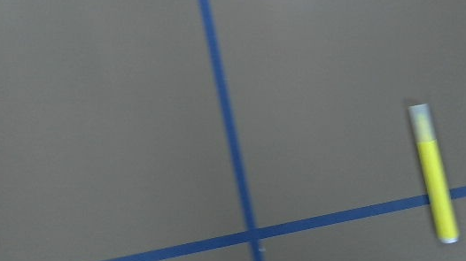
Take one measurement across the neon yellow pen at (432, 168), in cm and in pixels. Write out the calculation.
Physical span: about 13.3 cm
Edges: (417, 105), (450, 242)
Span in the image = sqrt((450 - 417)^2 + (242 - 105)^2) = 141 px
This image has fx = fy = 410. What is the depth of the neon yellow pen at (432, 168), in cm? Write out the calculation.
Depth = focal length * physical span / span in the image = 410 * 13.3 / 141 = 38.7 cm
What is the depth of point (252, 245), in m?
0.381
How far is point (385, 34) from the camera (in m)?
0.396
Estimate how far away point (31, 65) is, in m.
0.375
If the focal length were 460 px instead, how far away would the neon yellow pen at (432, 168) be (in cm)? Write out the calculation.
Depth = focal length * physical span / span in the image = 460 * 13.3 / 141 = 43.4 cm
